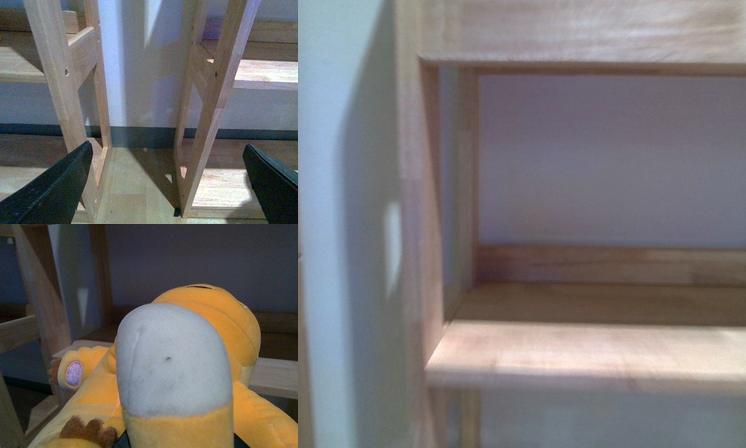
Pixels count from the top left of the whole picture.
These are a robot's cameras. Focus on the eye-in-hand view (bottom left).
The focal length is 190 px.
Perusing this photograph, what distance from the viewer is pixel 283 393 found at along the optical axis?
11.52 inches

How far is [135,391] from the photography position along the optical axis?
70 millimetres

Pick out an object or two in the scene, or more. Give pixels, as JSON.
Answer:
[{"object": "limp paw", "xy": [73, 373]}]

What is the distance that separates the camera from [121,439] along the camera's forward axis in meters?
0.080

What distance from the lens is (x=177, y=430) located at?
0.062 m

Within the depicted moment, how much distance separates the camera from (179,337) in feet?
0.238

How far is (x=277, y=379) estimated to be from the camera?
0.313 m
